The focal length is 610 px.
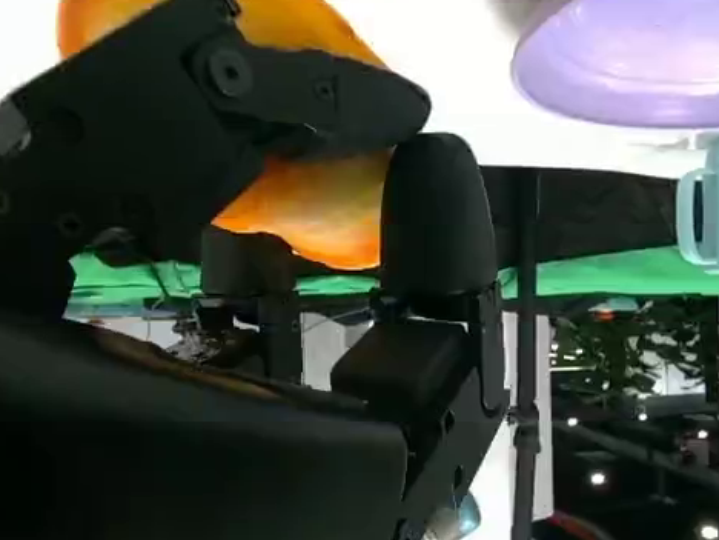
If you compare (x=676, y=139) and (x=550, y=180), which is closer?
(x=676, y=139)

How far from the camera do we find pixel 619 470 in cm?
503.1

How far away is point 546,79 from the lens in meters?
0.25

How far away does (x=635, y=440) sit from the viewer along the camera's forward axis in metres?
5.03

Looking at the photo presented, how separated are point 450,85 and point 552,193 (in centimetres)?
50.4

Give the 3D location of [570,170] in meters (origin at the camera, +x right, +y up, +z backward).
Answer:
(0.280, 0.133, -0.784)

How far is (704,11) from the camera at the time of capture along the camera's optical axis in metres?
0.22

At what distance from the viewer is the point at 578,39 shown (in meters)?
0.23

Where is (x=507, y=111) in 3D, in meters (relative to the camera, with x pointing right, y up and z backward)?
(0.091, 0.097, -0.364)

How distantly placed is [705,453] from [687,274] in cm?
483.8

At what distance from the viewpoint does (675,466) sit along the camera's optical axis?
483.0 centimetres

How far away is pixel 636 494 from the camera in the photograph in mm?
4993

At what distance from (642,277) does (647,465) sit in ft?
16.30

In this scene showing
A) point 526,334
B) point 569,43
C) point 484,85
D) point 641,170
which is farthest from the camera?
point 526,334

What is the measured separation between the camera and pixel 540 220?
772 mm

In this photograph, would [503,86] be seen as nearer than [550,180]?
Yes

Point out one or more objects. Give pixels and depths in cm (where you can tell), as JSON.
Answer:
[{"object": "purple plate", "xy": [707, 28], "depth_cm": 23.6}, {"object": "orange bread", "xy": [301, 205]}]

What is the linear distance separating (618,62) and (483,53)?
0.06 metres
